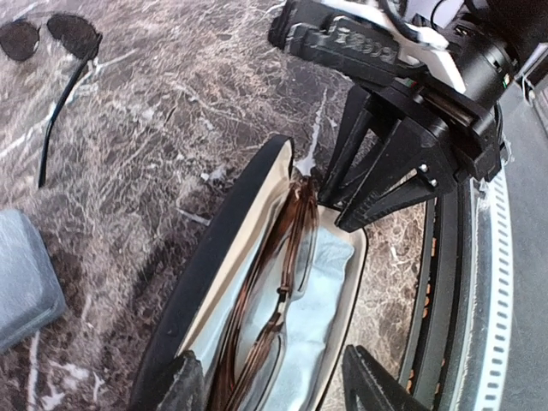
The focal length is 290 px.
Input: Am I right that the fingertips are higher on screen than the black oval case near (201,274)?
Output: no
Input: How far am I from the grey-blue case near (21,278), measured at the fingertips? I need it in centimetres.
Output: 13.6 cm
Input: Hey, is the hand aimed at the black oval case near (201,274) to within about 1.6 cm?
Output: no
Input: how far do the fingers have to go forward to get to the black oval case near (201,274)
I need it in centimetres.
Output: 2.3 cm
